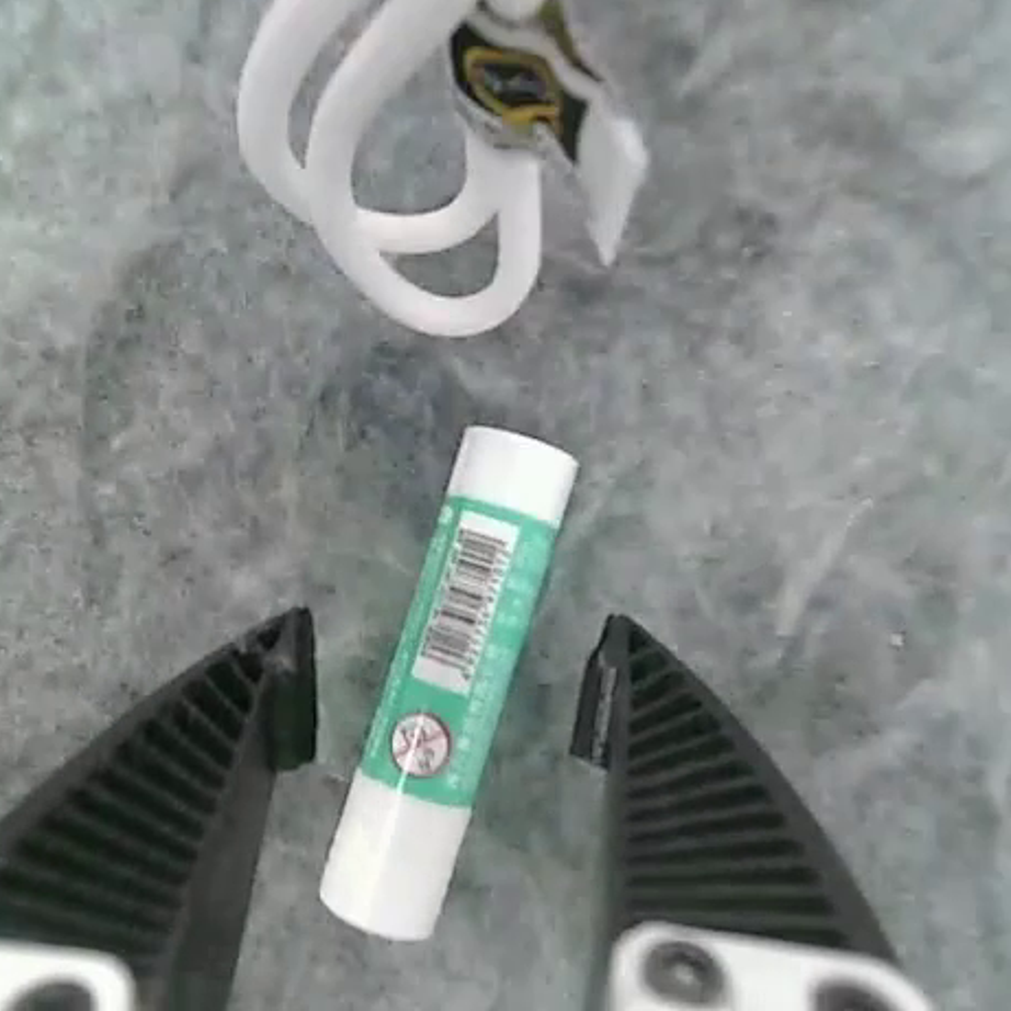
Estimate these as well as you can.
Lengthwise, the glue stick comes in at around 80 millimetres.
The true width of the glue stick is 19 millimetres.
